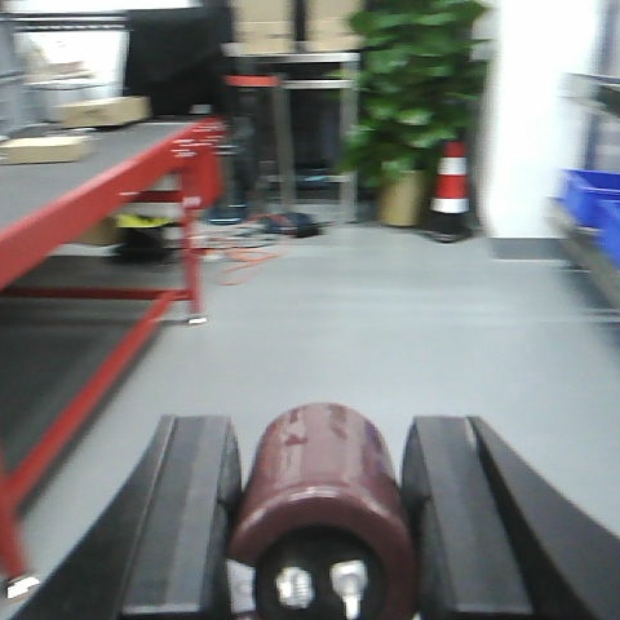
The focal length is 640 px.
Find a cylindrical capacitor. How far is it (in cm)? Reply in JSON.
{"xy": [319, 499], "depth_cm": 8.9}
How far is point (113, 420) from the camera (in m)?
1.960
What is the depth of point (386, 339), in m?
2.366
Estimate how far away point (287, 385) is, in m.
2.153
